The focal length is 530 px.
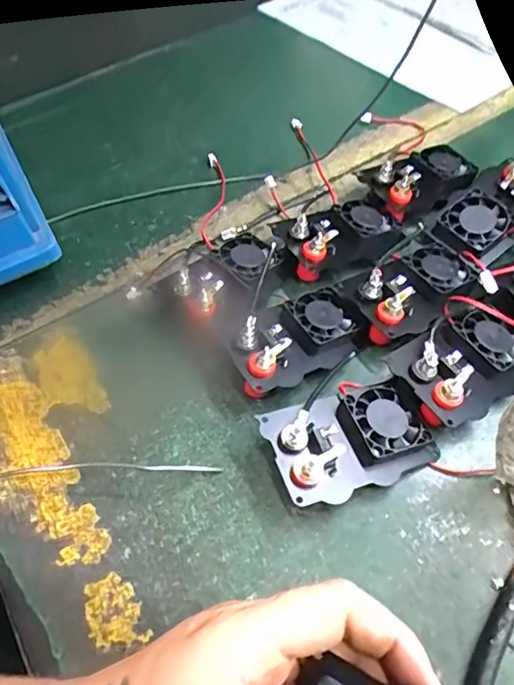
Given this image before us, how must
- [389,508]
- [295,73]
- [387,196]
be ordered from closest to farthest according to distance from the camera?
[389,508]
[387,196]
[295,73]

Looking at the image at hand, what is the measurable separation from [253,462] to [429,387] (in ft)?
0.354

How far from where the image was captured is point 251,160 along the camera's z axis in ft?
1.582

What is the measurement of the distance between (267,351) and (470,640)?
0.173m

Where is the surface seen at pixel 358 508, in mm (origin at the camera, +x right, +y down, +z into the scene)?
(54, 89, 283)

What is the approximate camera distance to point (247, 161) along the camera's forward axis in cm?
47.8

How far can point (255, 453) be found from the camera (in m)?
0.306

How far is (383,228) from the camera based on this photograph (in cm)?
37.3

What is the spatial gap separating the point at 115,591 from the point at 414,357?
8.07 inches

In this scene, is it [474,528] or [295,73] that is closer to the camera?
[474,528]

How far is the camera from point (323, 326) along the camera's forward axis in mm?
326

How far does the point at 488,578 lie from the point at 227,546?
13.1 cm

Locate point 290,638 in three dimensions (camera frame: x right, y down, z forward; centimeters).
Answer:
(1.2, 10.3, 18.4)

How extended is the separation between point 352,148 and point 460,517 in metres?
0.313

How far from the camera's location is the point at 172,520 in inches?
11.24

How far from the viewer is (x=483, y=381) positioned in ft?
0.980

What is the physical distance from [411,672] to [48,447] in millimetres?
225

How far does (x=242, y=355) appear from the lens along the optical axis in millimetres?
315

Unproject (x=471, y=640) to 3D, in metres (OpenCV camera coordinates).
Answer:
(0.100, 0.140, 0.248)

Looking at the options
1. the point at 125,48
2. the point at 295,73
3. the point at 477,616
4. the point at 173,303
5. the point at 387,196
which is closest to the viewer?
the point at 477,616

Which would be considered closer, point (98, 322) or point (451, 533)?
point (451, 533)

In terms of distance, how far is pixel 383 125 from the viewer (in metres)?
0.464
